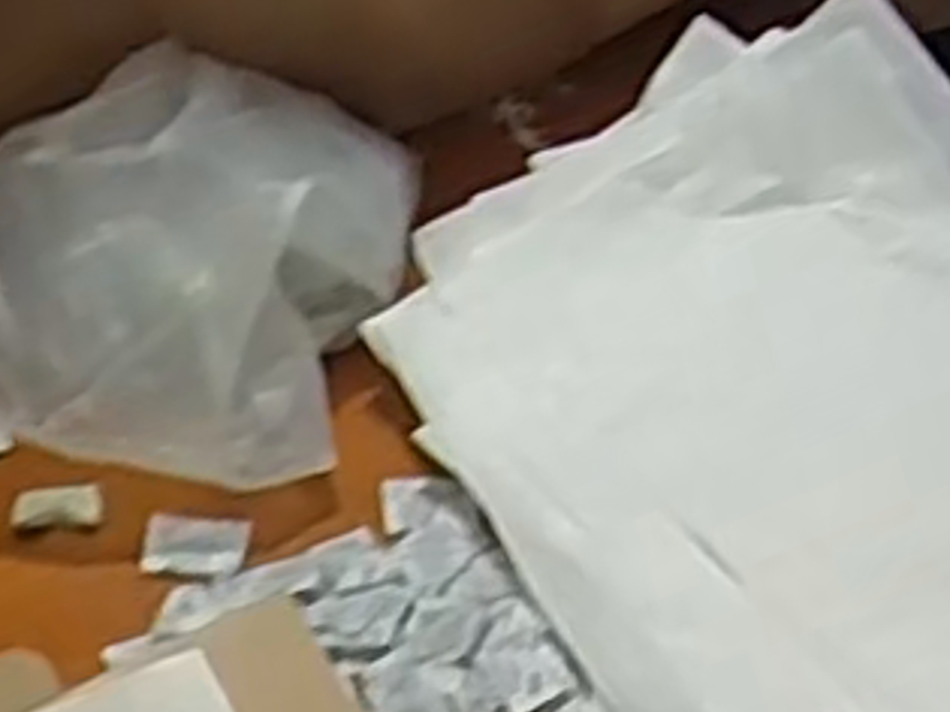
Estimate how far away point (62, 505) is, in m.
0.726
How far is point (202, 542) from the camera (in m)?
0.723
